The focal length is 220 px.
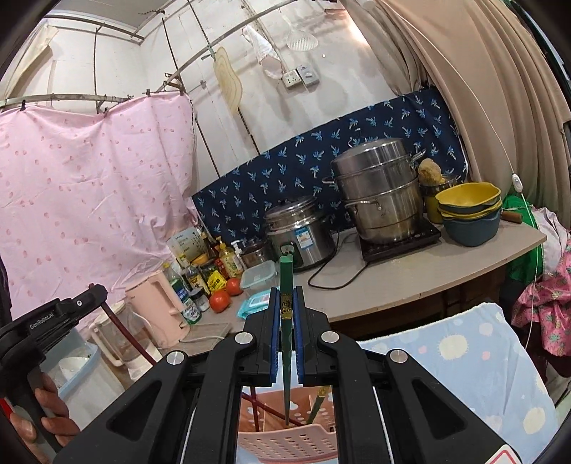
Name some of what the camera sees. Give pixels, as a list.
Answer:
- blue spotted tablecloth (482, 357)
- green chopstick (286, 321)

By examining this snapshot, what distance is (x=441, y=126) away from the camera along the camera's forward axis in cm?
69.4

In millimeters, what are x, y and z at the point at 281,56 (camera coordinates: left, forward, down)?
(31, 907, -1012)

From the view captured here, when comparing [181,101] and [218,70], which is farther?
[181,101]

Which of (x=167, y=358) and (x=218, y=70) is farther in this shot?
(x=218, y=70)

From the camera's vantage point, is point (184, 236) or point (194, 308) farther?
point (184, 236)

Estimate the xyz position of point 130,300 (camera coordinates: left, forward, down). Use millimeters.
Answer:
(513, 570, 199)

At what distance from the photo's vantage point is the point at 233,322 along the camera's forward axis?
2.300 feet

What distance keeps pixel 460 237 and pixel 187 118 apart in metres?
1.45

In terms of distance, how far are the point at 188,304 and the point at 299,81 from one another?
1.17 meters

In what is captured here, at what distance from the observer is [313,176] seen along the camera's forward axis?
3.295 ft

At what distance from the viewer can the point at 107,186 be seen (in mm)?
707

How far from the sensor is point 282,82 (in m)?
0.97

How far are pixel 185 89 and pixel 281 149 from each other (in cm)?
82.8

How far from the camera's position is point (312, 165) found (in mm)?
985

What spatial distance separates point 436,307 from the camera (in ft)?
1.88

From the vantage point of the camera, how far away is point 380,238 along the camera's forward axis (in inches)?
26.81

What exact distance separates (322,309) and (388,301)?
0.18 metres
